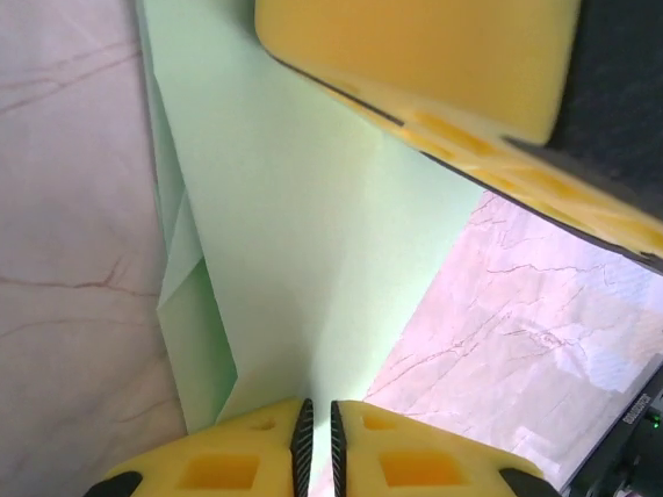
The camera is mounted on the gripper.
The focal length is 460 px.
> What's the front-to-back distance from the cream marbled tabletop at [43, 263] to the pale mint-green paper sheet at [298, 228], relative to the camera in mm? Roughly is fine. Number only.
26
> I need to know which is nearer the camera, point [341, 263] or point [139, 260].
point [139, 260]
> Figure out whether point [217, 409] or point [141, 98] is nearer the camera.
point [141, 98]
